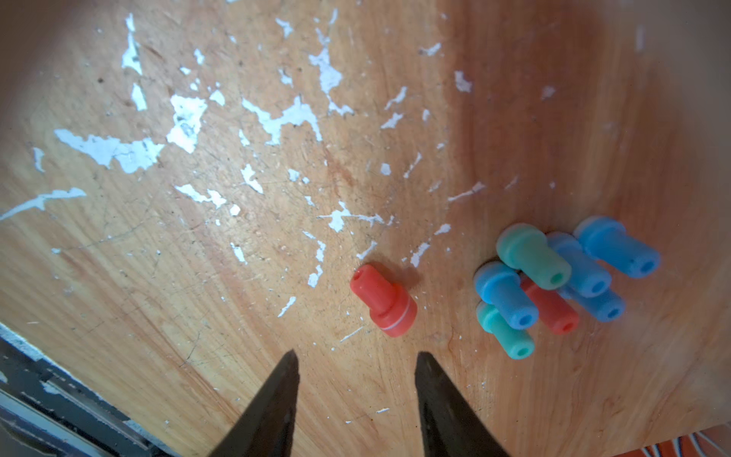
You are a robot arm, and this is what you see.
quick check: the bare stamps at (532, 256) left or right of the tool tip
right
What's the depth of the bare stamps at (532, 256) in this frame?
139mm
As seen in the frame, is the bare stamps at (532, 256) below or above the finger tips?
above
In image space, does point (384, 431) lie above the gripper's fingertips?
no
